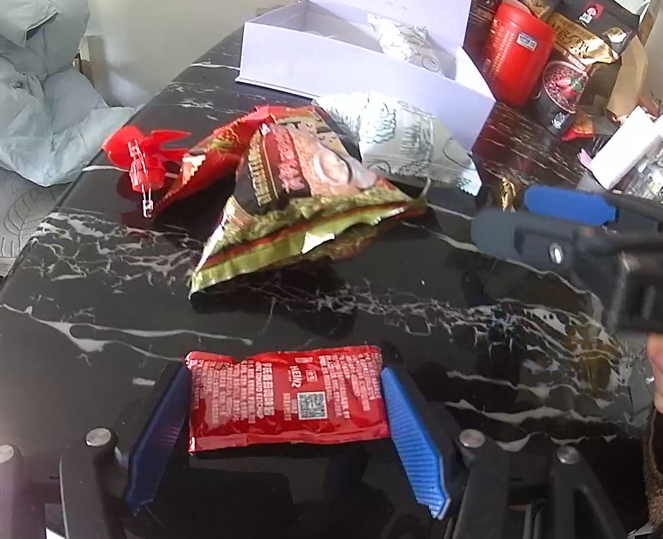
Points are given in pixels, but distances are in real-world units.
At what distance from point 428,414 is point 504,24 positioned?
0.552 m

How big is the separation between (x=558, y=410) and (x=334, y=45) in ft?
0.983

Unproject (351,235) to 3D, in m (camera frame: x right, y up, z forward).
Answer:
(0.008, 0.014, 0.142)

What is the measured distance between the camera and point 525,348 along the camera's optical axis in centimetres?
17.6

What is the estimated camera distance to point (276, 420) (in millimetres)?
104

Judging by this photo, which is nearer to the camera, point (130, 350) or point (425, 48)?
point (130, 350)

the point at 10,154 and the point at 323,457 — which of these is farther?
the point at 10,154

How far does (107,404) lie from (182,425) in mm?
36

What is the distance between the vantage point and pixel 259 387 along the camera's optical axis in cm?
11.0

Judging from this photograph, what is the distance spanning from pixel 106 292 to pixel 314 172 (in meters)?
0.106

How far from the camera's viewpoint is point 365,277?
0.581ft

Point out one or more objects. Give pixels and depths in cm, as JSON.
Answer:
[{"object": "black marble desk", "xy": [413, 301], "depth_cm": 17.5}, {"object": "green snack bag", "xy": [298, 203], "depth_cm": 13.4}, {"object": "red sauce packet", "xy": [285, 400], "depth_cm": 10.8}]

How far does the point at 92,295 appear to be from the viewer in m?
0.132

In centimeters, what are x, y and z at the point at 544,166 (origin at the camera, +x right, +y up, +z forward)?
(25.5, 11.9, 34.8)

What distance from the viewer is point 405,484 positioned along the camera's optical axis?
0.119 metres

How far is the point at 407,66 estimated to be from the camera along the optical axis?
24.9 cm

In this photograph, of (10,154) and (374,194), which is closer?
(374,194)

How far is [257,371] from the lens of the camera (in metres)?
0.115
